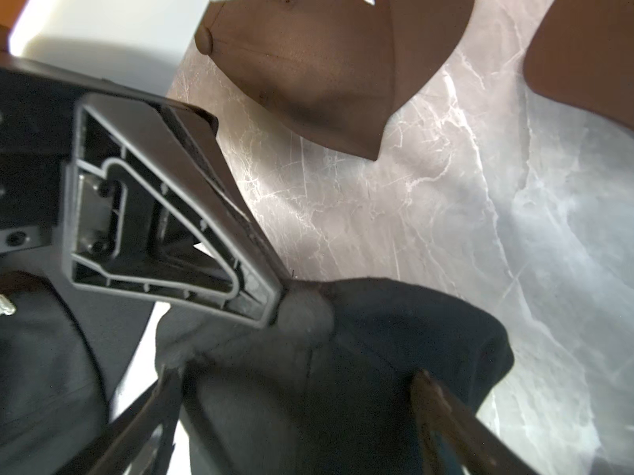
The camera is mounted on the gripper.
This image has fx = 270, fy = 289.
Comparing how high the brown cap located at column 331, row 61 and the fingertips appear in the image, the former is higher.
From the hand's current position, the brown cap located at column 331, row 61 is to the right.
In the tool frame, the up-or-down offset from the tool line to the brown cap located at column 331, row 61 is 0.103 metres up.
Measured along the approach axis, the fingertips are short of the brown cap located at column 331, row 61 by 0.144 metres.
